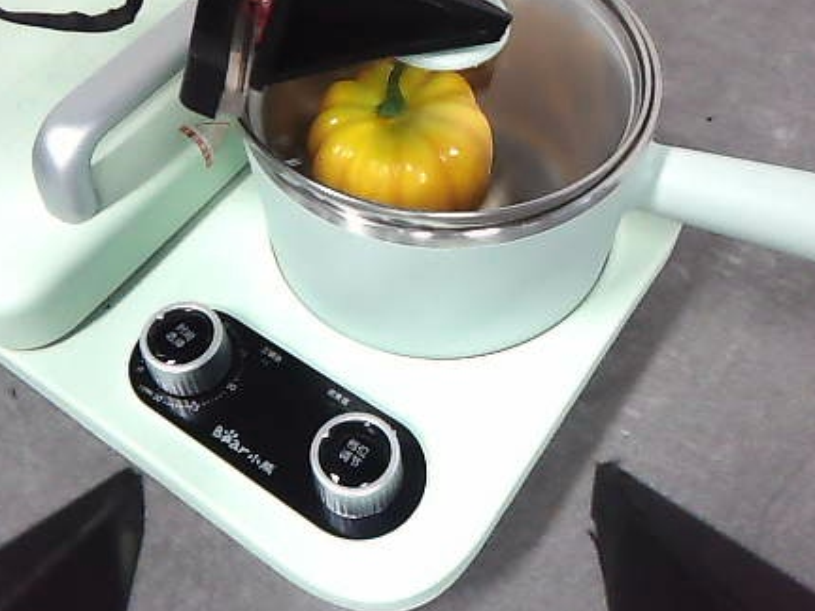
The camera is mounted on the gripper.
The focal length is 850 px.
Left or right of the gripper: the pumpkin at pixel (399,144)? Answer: Hmm, right.
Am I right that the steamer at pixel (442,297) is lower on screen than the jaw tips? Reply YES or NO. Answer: NO.
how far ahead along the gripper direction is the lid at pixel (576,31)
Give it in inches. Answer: Close to 9.7 in.
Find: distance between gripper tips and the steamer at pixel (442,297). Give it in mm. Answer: roughly 190 mm
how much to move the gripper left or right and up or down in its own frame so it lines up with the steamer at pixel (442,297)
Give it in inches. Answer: The gripper should go 1.1 in to the right and 1.6 in down.
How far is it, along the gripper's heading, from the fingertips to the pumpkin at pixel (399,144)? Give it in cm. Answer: The pumpkin at pixel (399,144): 24.1 cm.
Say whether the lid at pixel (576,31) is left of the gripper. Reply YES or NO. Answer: NO
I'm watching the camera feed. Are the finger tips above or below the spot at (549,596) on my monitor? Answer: In the photo, the finger tips are above the spot at (549,596).
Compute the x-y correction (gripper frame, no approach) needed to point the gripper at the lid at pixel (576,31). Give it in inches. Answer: To center the lid at pixel (576,31) on the tool axis, the gripper moves 3.3 in to the right and 1.8 in up.
